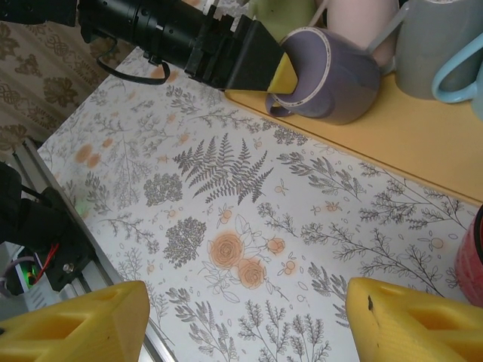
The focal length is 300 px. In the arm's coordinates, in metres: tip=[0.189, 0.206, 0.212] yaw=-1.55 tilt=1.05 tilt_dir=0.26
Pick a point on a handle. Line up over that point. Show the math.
Handle: at (469, 92)
Going straight down, the gripper lands at: (335, 335)
Offset right in the picture ≈ 0.165 m
Offset up in the picture ≈ 0.198 m
Picture right, in the arm's axes = (cos(yaw), sin(yaw)) = (cos(-1.55), sin(-1.55)) = (0.021, -1.000)
Picture up, in the arm's axes = (-sin(yaw), cos(yaw)) = (1.000, 0.021)
Move = offset right × picture right + offset up × picture up = 0.165 × (0.021, -1.000) + 0.198 × (1.000, 0.021) = (0.201, -0.161) m
New position = tip + move = (0.189, 0.206) + (0.201, -0.161) = (0.390, 0.045) m
Distance to move = √(0.201² + (-0.161)²) = 0.258 m
Already lined up (within 0.02 m)? 0.258 ≥ 0.02, so no
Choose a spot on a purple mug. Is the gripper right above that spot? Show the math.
Purple mug: at (337, 73)
Going straight down, the gripper lands at: (335, 335)
Offset right in the picture ≈ 0.051 m
Offset up in the picture ≈ 0.203 m
Picture right, in the arm's axes = (cos(yaw), sin(yaw)) = (cos(-1.55), sin(-1.55)) = (0.021, -1.000)
Picture up, in the arm's axes = (-sin(yaw), cos(yaw)) = (1.000, 0.021)
Move = offset right × picture right + offset up × picture up = 0.051 × (0.021, -1.000) + 0.203 × (1.000, 0.021) = (0.204, -0.047) m
New position = tip + move = (0.189, 0.206) + (0.204, -0.047) = (0.393, 0.159) m
Distance to move = √(0.204² + (-0.047)²) = 0.209 m
Lined up (within 0.02 m)? 0.209 ≥ 0.02, so no
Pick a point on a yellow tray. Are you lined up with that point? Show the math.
Yellow tray: at (428, 141)
Going straight down, the gripper lands at: (335, 335)
Offset right in the picture ≈ 0.123 m
Offset up in the picture ≈ 0.167 m
Picture right, in the arm's axes = (cos(yaw), sin(yaw)) = (cos(-1.55), sin(-1.55)) = (0.021, -1.000)
Picture up, in the arm's axes = (-sin(yaw), cos(yaw)) = (1.000, 0.021)
Move = offset right × picture right + offset up × picture up = 0.123 × (0.021, -1.000) + 0.167 × (1.000, 0.021) = (0.170, -0.119) m
New position = tip + move = (0.189, 0.206) + (0.170, -0.119) = (0.359, 0.087) m
Distance to move = √(0.170² + (-0.119)²) = 0.208 m
Lined up (within 0.02 m)? 0.208 ≥ 0.02, so no
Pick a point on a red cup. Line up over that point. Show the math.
Red cup: at (469, 264)
Going straight down, the gripper lands at: (335, 335)
Offset right in the picture ≈ 0.098 m
Offset up in the picture ≈ 0.032 m
Picture right, in the arm's axes = (cos(yaw), sin(yaw)) = (cos(-1.55), sin(-1.55)) = (0.021, -1.000)
Picture up, in the arm's axes = (-sin(yaw), cos(yaw)) = (1.000, 0.021)
Move = offset right × picture right + offset up × picture up = 0.098 × (0.021, -1.000) + 0.032 × (1.000, 0.021) = (0.034, -0.097) m
New position = tip + move = (0.189, 0.206) + (0.034, -0.097) = (0.223, 0.109) m
Distance to move = √(0.034² + (-0.097)²) = 0.103 m
Already lined up (within 0.02 m)? 0.103 ≥ 0.02, so no
